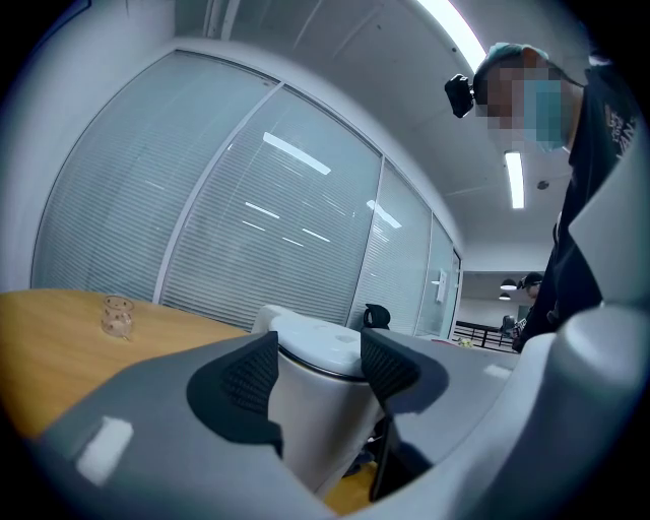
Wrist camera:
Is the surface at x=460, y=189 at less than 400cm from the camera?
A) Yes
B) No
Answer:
A
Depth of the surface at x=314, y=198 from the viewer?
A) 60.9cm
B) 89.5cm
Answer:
B
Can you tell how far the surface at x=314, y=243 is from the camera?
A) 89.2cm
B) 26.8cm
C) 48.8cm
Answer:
A
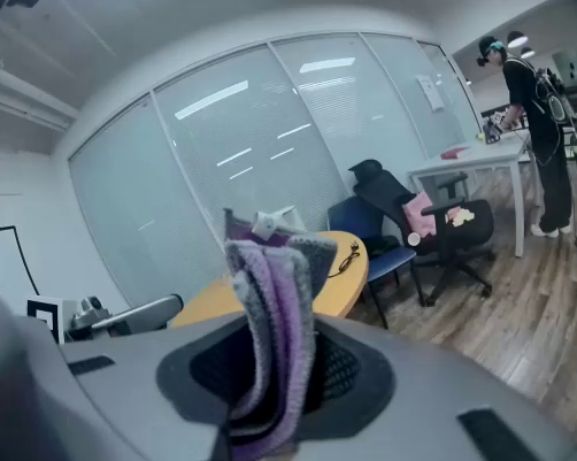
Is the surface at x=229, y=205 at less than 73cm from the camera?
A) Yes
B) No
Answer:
B
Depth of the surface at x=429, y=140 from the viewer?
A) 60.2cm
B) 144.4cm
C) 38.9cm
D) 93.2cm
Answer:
B
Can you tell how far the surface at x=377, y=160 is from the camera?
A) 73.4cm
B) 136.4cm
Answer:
B
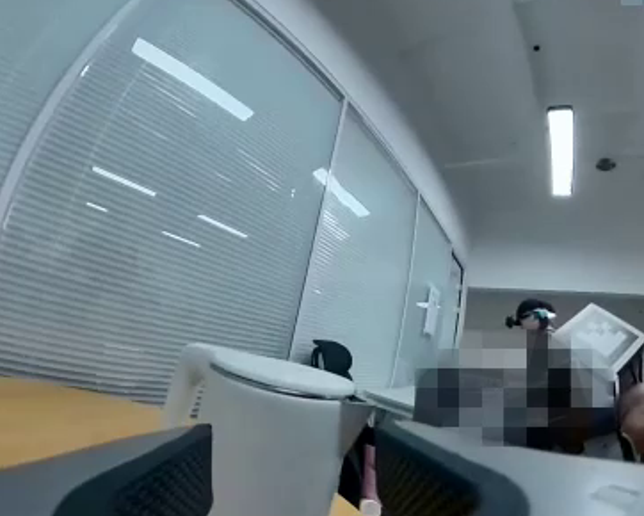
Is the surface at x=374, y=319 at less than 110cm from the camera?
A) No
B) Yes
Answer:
A
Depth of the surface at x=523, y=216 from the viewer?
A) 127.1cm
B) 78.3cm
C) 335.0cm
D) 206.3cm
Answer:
C
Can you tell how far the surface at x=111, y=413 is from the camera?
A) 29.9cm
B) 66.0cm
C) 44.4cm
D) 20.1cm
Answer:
C
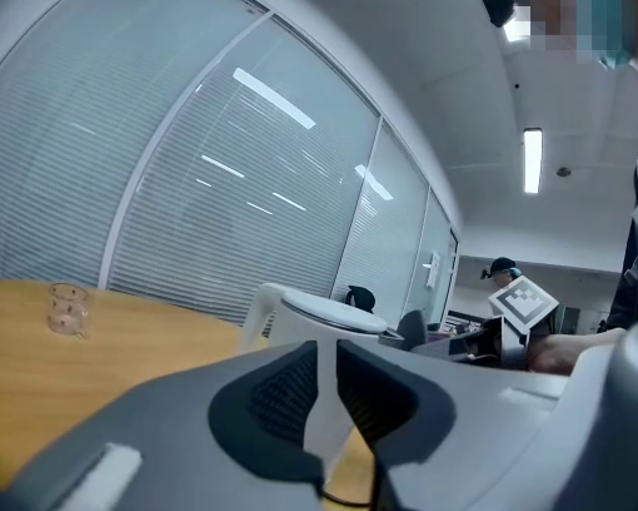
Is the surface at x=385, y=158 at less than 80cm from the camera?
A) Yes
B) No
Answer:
B
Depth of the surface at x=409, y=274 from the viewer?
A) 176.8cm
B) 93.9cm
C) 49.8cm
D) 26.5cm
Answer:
A
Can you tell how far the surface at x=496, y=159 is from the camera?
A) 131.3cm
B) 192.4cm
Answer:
B
